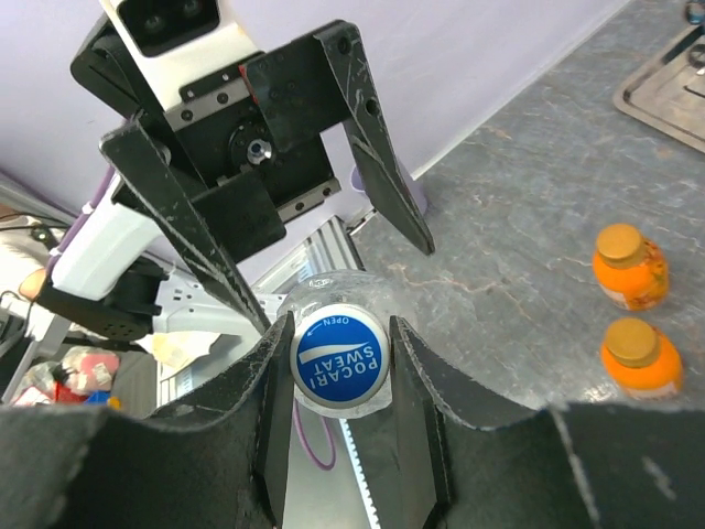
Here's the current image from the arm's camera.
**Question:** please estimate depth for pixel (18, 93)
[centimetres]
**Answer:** 57.9

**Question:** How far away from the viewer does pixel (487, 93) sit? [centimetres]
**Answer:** 79.5

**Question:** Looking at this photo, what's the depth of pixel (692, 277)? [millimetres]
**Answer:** 465

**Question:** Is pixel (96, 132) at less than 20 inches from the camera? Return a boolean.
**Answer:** false

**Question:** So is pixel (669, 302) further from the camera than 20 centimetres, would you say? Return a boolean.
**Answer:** true

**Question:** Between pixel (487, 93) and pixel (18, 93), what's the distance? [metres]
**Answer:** 0.743

